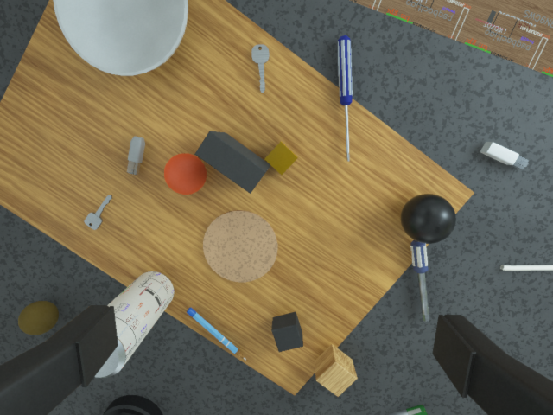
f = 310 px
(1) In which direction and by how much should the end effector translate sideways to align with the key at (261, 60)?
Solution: left 2.0 cm
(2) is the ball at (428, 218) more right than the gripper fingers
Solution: yes
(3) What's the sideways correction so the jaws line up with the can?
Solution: left 14.6 cm
